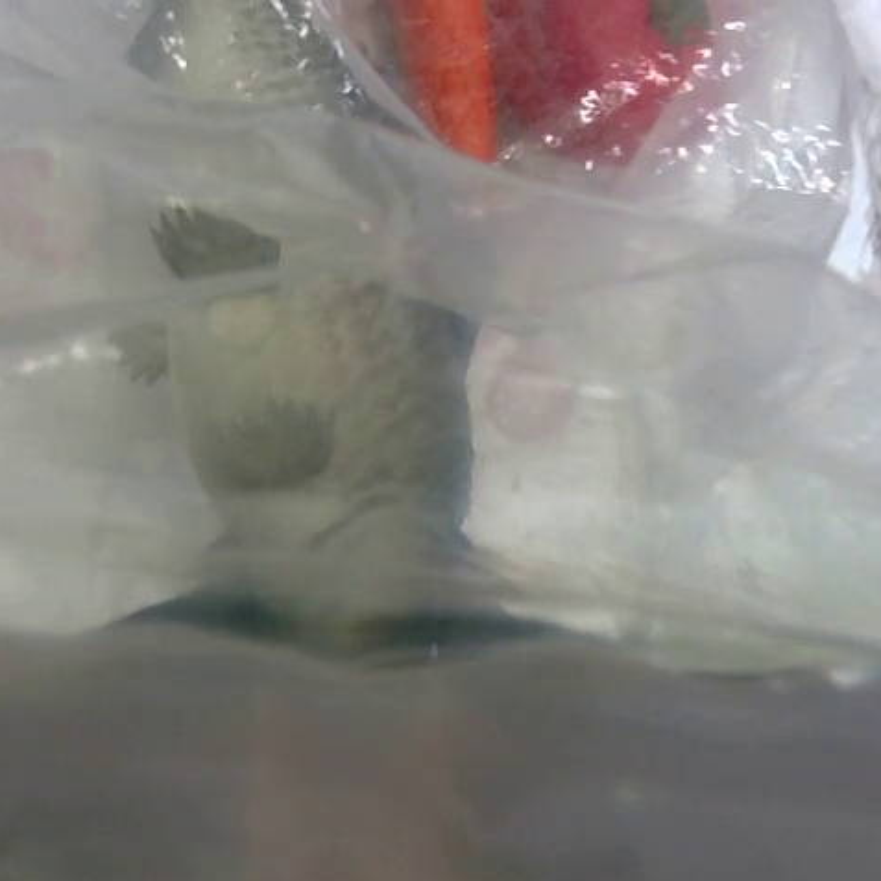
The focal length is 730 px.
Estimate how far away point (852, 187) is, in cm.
30.8
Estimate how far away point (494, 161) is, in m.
0.251
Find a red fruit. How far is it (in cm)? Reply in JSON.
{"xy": [556, 93], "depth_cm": 25.6}
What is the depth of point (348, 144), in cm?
23.3
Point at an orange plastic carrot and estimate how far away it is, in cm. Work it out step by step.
Pixel: (449, 111)
Edges: (410, 83), (493, 75)
Apparent size = √((493 − 410)² + (83 − 75)²) = 83 px
Real size ≈ 2.9 cm
Depth = focal length × real size / apparent size = 730 × 2.9 / 83 = 25.5 cm
